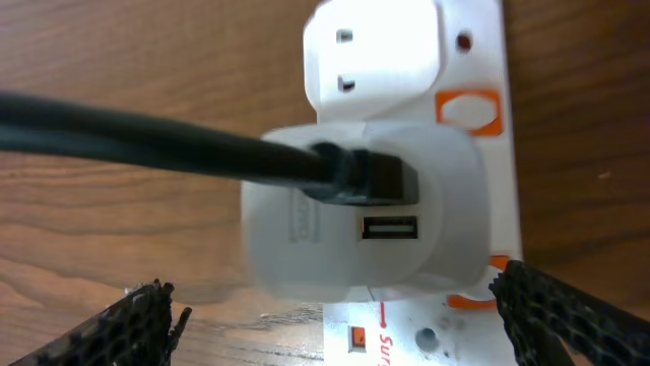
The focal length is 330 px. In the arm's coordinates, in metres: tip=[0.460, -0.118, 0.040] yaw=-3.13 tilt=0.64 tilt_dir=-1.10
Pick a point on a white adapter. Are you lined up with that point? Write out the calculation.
White adapter: pixel (335, 253)
Spot straight below the gripper: (321, 302)
Offset right in the picture ≈ 0.008 m
Offset up in the picture ≈ 0.015 m
Picture right, in the arm's axes = (cos(yaw), sin(yaw)) = (cos(-3.13), sin(-3.13)) = (-1.000, -0.012)
Picture up, in the arm's axes = (-sin(yaw), cos(yaw)) = (0.012, -1.000)
Move = offset right × picture right + offset up × picture up = 0.008 × (-1.000, -0.012) + 0.015 × (0.012, -1.000) = (-0.008, -0.015) m
Target = tip + move = (0.460, -0.118) + (-0.008, -0.015) = (0.452, -0.133) m
Distance to move = √((-0.008)² + (-0.015)²) = 0.017 m
Lined up (within 0.02 m)? 0.017 < 0.02, so yes
